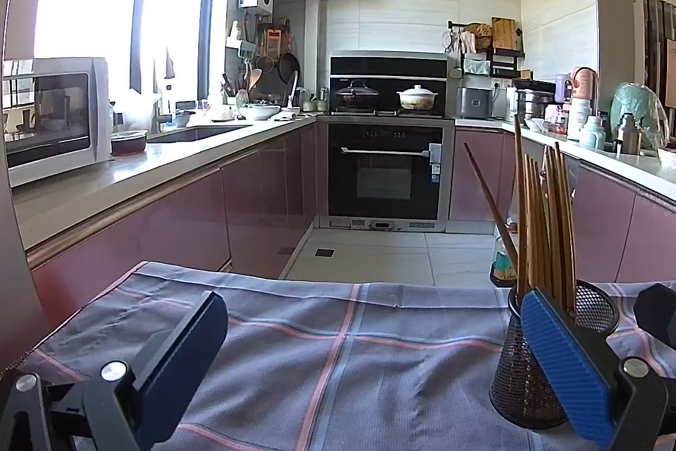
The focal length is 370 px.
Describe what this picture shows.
A gripper with blue pads reaches over a checked cloth toward a black mesh holder of wooden chopsticks, with a kitchen of purple cabinets, a built-in oven and a microwave behind it.

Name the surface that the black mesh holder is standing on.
A grey checked tablecloth.

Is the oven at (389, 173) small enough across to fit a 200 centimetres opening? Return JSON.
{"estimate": true}

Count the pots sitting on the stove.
Two pots.

